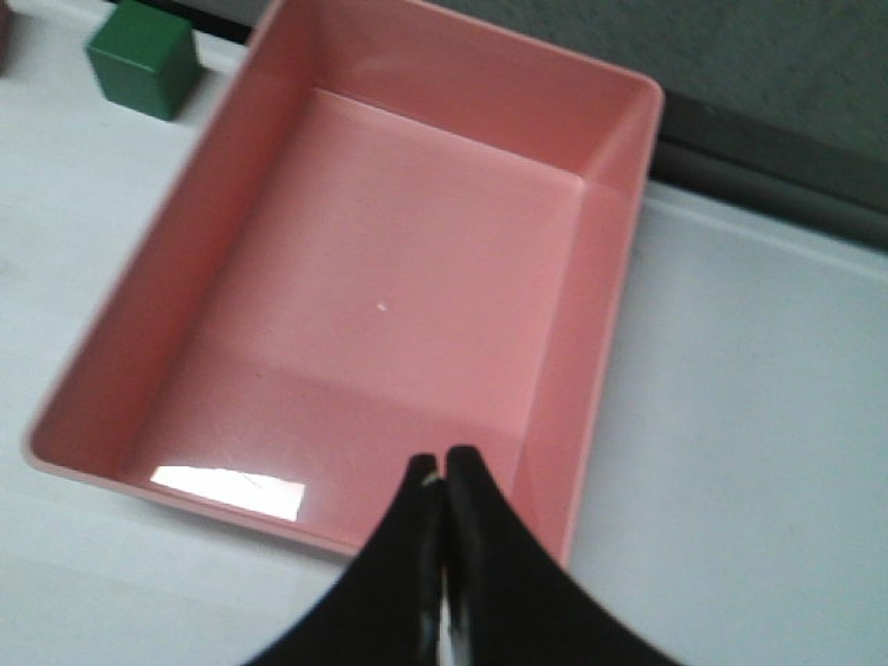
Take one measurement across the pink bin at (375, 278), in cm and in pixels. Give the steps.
Real span ~ 23.7 cm
Edges: (157, 217), (610, 338)
Apparent span = sqrt((610 - 157)**2 + (338 - 217)**2) = 469 px
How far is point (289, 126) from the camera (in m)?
0.474
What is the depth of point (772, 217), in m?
0.530
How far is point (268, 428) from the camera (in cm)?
39.9
